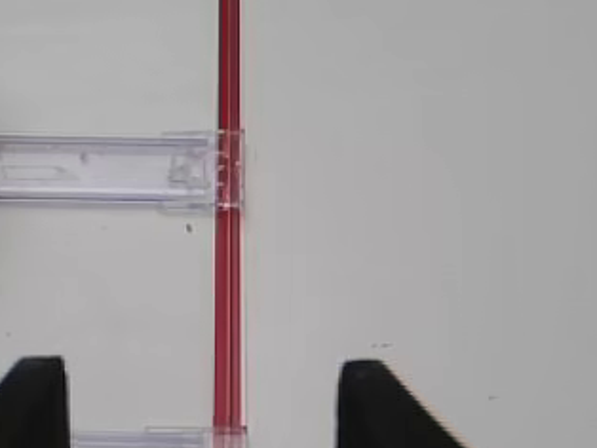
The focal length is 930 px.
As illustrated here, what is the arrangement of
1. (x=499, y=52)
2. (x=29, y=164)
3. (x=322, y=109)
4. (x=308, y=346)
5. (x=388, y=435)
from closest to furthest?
(x=388, y=435), (x=308, y=346), (x=29, y=164), (x=322, y=109), (x=499, y=52)

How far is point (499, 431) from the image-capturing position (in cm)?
35.2

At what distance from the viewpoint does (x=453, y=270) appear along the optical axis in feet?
1.265

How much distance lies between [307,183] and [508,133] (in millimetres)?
95

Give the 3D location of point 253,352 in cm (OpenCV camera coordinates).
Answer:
(-1.7, 4.9, 35.8)

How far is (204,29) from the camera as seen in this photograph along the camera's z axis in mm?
442

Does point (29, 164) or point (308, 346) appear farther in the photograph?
point (29, 164)

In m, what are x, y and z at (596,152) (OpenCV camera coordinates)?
(0.129, -0.032, 0.423)

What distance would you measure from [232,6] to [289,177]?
104 millimetres

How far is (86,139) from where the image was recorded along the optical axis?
1.317 feet

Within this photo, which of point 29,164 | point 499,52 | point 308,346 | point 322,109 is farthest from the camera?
point 499,52

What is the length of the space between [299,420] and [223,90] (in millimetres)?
158

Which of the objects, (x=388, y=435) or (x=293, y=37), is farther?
(x=293, y=37)

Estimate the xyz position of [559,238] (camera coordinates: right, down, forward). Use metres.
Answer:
(0.107, 0.005, 0.398)

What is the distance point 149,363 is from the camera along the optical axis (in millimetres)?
351

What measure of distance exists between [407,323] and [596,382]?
7.1 centimetres

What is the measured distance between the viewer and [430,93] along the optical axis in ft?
1.421

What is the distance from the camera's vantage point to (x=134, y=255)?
1.228 feet

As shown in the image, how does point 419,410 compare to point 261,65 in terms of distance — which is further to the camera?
point 261,65

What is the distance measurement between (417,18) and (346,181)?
0.346ft

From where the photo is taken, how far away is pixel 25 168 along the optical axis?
39.1 cm

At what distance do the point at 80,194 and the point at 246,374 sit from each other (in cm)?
10.5

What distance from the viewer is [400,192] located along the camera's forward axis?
1.322ft
